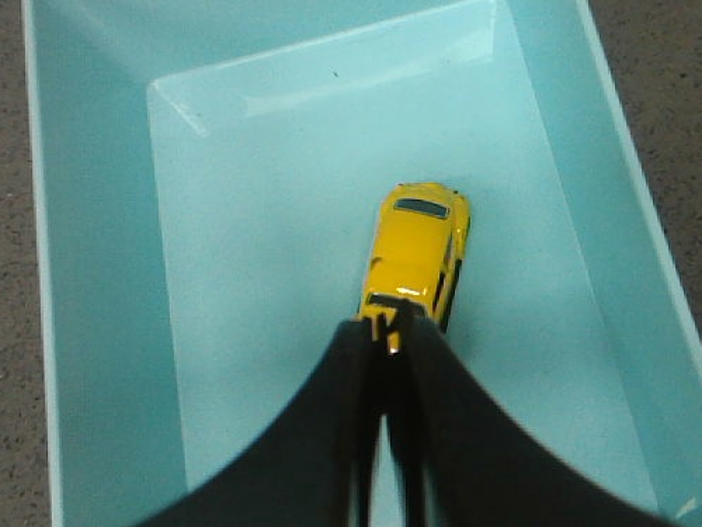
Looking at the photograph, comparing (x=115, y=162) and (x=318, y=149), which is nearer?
(x=115, y=162)

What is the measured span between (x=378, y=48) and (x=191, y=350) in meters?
0.197

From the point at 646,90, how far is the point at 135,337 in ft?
0.960

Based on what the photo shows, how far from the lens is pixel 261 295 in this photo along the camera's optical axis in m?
0.372

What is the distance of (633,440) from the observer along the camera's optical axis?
32.4 centimetres

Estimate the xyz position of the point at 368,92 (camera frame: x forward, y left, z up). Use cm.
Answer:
(38.6, -1.0, 9.8)

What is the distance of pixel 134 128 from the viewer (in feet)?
1.260

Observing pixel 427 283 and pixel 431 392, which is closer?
pixel 431 392

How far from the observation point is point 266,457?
0.255ft

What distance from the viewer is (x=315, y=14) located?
1.227 ft

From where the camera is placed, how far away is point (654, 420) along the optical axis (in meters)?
0.293

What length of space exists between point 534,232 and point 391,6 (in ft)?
0.493

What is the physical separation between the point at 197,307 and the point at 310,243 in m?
0.069

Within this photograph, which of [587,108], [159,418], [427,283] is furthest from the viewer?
[159,418]

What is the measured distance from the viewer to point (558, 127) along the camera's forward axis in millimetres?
338

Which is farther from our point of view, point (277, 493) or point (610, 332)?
point (610, 332)

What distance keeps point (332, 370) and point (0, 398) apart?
0.349m

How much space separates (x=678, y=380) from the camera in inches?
9.95

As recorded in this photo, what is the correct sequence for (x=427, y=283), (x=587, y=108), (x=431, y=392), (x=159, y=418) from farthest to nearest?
(x=159, y=418) > (x=427, y=283) > (x=587, y=108) > (x=431, y=392)

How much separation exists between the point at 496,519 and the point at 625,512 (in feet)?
0.040

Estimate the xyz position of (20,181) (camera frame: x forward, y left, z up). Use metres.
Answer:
(0.421, 0.197, 0.049)

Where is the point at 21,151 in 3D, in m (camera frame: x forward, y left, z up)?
(0.425, 0.199, 0.068)

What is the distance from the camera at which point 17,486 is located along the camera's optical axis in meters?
0.380
